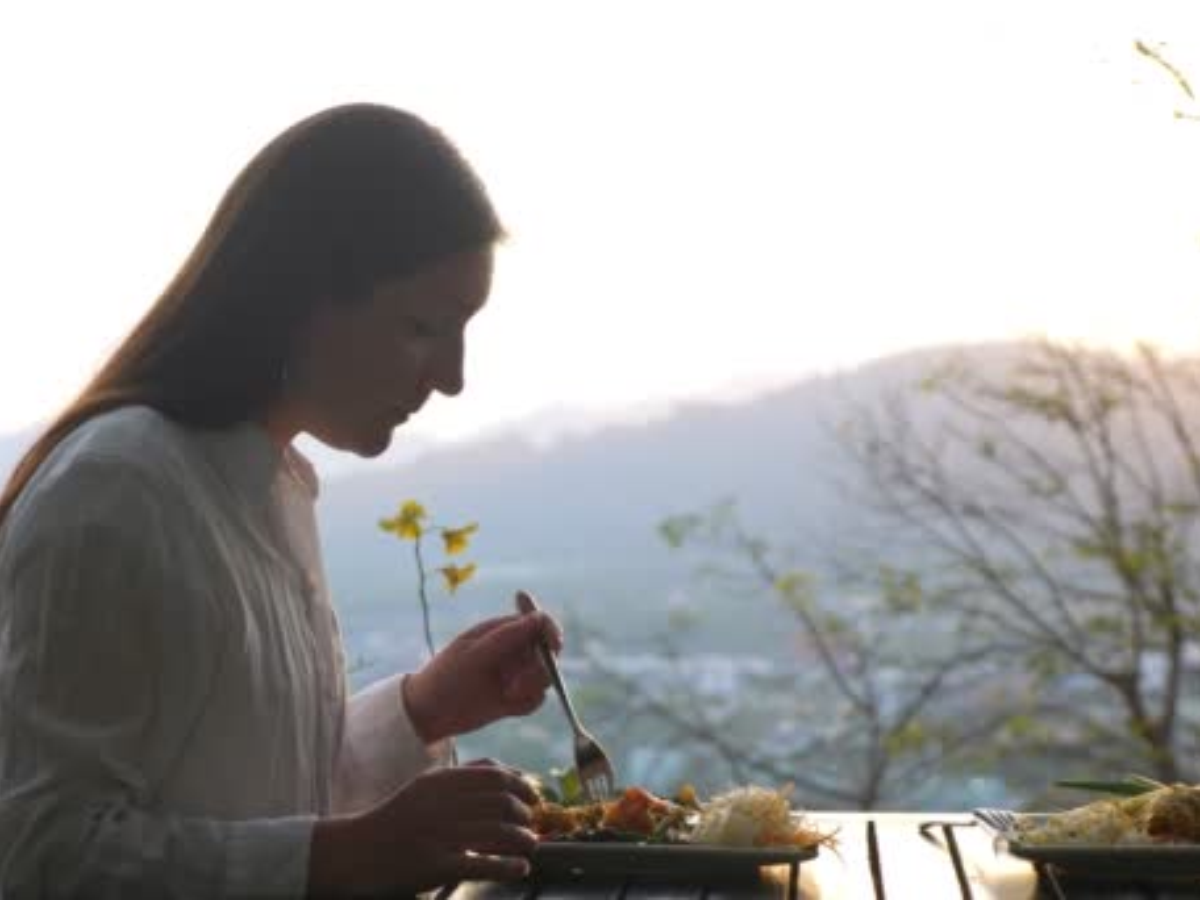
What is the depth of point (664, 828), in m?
1.60
